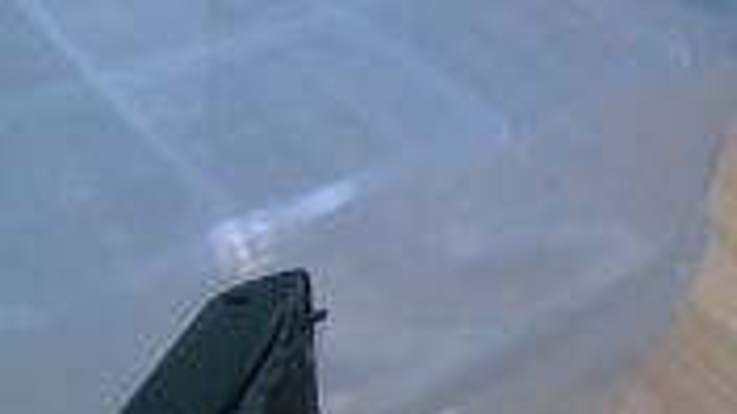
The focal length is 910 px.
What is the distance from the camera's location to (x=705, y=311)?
1.146 feet

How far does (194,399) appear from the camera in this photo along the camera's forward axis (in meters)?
0.07

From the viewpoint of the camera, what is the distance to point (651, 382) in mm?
320

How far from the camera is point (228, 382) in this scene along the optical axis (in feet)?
0.25
